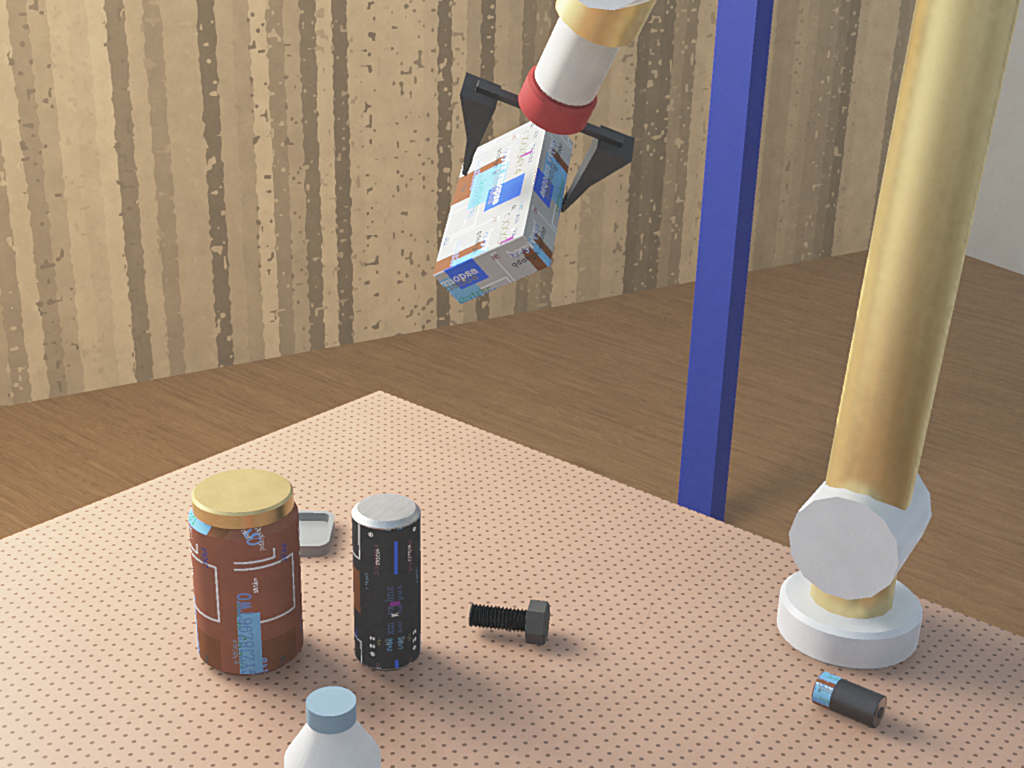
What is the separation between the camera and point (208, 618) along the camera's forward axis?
41.67 inches

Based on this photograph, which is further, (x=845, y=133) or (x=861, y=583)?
(x=845, y=133)

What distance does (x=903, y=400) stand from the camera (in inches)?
40.69

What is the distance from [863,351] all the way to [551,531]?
1.271ft

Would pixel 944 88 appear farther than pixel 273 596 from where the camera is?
No

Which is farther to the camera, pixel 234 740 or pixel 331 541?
pixel 331 541

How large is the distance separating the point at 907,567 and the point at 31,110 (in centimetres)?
226.2

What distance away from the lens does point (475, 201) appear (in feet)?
3.92

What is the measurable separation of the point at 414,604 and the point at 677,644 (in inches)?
8.83

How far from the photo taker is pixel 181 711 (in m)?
1.03

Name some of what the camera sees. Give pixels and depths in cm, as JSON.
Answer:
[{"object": "bolt", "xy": [515, 619], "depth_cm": 112.5}, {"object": "battery", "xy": [849, 699], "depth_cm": 103.3}]

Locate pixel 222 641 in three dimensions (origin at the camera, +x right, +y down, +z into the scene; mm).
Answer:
(-223, 198, 1059)

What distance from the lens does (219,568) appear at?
3.393 ft

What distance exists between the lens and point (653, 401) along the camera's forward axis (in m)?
3.64

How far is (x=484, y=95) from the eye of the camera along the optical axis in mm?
1109

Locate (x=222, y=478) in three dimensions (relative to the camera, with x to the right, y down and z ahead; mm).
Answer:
(-225, 73, 1070)

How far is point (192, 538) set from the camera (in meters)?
1.04

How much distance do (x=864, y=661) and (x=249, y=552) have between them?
49.1 cm
